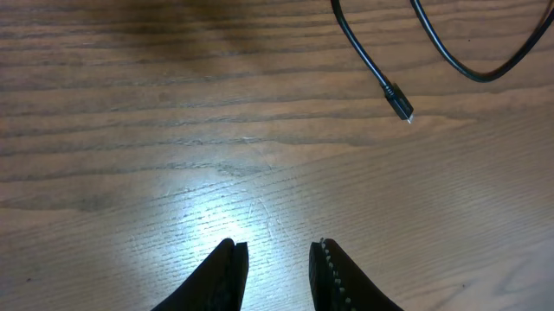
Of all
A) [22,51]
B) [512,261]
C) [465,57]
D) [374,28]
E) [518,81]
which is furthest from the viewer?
[512,261]

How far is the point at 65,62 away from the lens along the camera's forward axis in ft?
0.453

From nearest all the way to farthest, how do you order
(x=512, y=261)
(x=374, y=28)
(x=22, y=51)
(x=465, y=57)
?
(x=22, y=51)
(x=374, y=28)
(x=465, y=57)
(x=512, y=261)

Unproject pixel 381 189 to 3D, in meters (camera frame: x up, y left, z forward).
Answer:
(-0.027, -0.080, 0.221)

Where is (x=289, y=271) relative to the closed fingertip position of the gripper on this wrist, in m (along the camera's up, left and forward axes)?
(-0.058, -0.009, 0.125)

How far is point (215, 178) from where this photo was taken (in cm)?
17.9

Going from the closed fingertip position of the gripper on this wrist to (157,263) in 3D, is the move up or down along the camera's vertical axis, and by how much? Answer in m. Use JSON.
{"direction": "down", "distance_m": 0.038}

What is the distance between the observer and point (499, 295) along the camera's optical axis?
1.060 ft

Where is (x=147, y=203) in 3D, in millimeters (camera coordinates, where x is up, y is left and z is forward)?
(-29, 81, 171)

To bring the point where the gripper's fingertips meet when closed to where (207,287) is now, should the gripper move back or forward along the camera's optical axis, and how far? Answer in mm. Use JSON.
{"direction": "back", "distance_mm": 33}

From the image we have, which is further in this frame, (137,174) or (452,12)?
(452,12)

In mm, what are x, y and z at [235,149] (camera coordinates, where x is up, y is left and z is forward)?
(4, 28, 177)

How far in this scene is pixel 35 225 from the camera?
0.157 m

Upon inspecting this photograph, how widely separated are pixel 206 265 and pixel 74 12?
5.49 inches

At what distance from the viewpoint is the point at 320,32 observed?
0.557 ft

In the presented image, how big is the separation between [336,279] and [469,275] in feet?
1.002

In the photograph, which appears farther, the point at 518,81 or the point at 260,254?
the point at 518,81

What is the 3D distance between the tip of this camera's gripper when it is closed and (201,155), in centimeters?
9.6

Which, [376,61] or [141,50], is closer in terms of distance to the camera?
[141,50]

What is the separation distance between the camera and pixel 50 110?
0.467 ft

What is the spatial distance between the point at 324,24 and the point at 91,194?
17.0cm

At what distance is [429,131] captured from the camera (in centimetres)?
21.7

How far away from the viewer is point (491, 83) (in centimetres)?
22.1

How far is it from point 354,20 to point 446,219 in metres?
0.196

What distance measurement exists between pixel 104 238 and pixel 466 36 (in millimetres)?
279

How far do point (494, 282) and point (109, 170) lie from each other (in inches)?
15.48

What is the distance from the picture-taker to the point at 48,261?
16.5 cm
